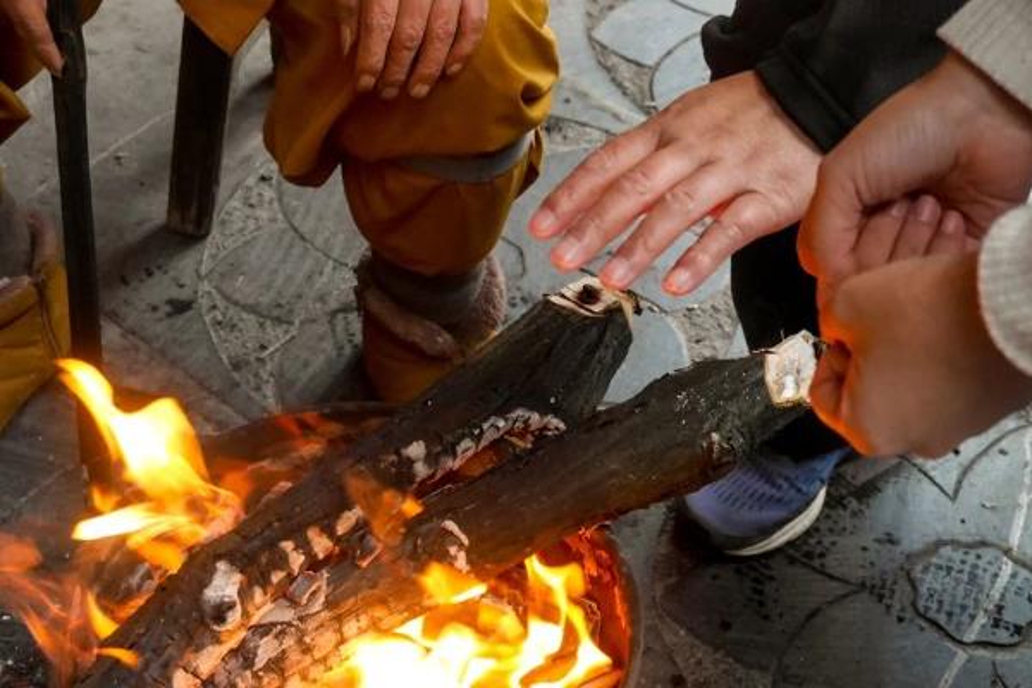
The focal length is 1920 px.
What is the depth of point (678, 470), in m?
1.458
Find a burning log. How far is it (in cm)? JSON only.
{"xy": [542, 504], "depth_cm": 142.9}
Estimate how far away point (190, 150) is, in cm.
202.2
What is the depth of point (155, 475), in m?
1.474
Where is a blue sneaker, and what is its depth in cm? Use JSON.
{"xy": [762, 503], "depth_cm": 184.7}
